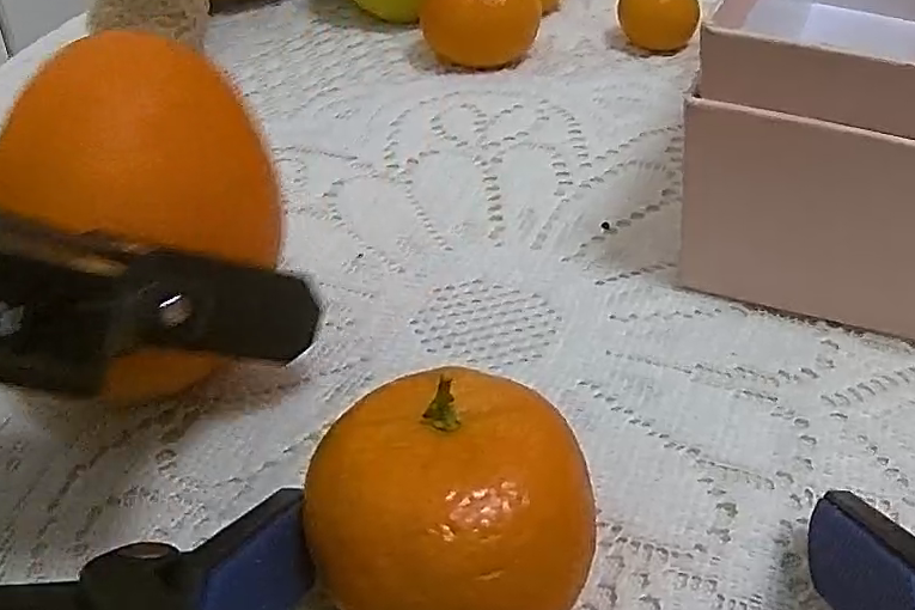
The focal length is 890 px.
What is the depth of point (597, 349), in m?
0.20
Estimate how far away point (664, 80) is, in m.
0.30
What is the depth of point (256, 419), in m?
0.18
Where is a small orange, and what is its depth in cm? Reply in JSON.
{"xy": [445, 496], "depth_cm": 12.3}
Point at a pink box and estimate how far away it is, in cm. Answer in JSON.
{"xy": [858, 183], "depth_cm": 17.6}
